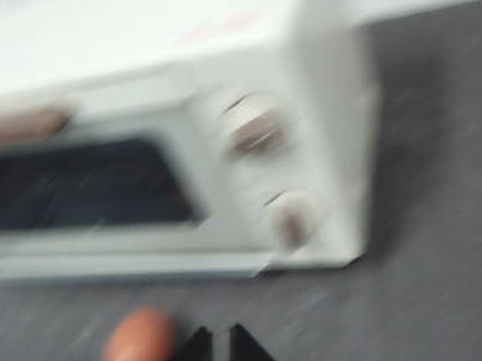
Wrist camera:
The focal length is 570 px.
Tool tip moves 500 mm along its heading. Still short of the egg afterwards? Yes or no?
no
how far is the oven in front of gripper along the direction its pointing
around 220 mm
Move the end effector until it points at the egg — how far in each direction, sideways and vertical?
left: 53 mm / down: 159 mm
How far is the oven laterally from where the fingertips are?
left: 19 mm
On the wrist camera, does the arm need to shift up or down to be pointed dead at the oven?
up
